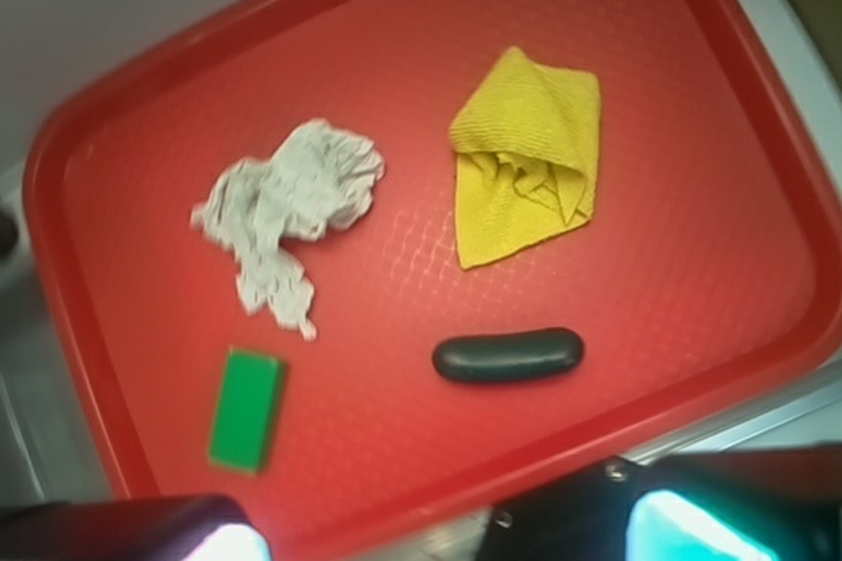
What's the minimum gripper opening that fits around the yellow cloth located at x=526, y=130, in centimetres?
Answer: About 7.0 centimetres, judging by the image.
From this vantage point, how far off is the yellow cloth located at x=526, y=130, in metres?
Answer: Its depth is about 0.227 metres.
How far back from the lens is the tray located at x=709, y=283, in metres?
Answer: Estimated at 0.256 metres.
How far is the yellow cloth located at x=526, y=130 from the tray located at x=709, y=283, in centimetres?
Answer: About 12.2 centimetres, straight-line.
